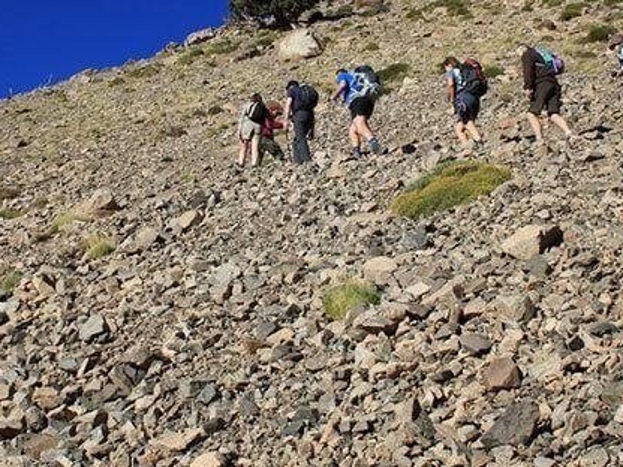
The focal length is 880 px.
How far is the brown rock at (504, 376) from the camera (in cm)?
722.7
